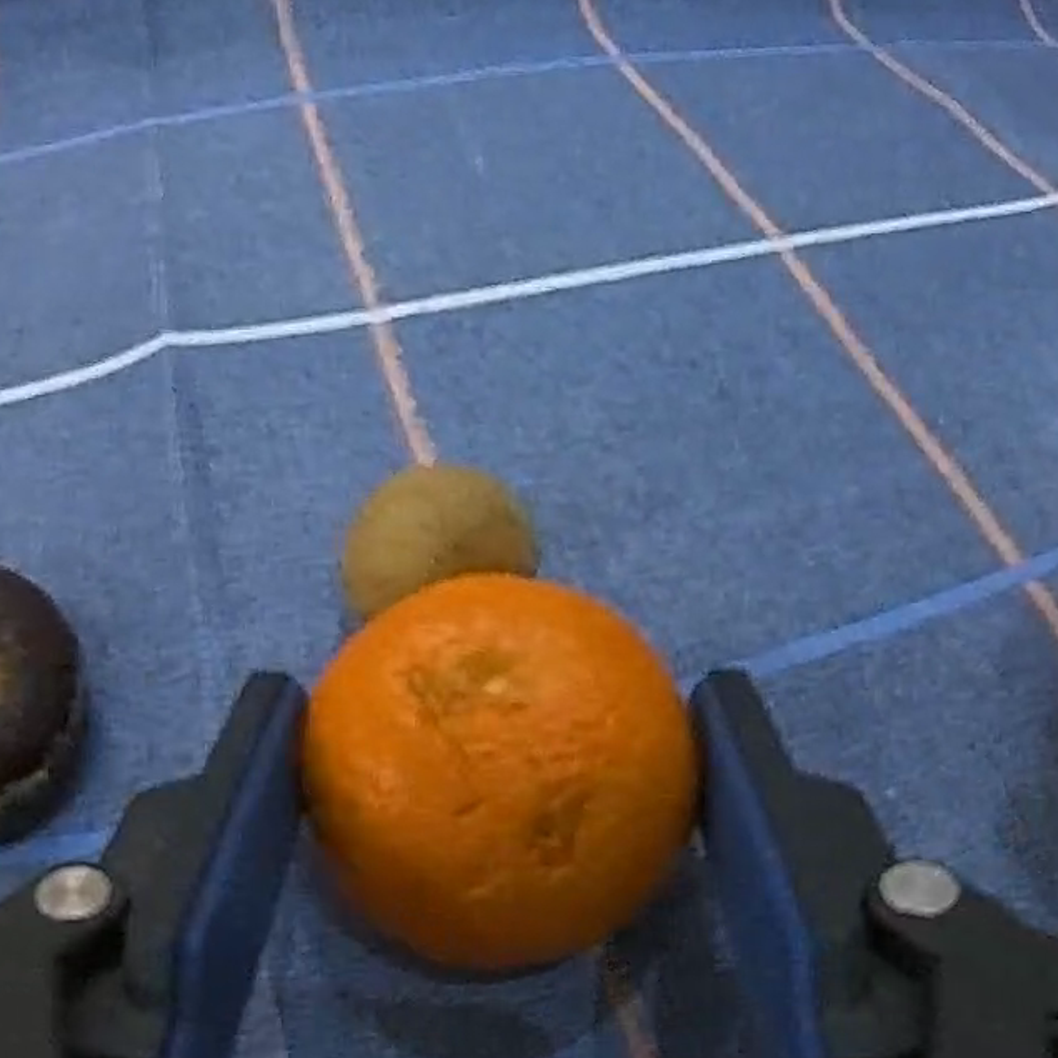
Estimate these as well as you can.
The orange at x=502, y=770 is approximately 4.2 cm in width.
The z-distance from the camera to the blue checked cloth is 22.2 cm.
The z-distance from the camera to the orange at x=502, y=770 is 9.8 cm.
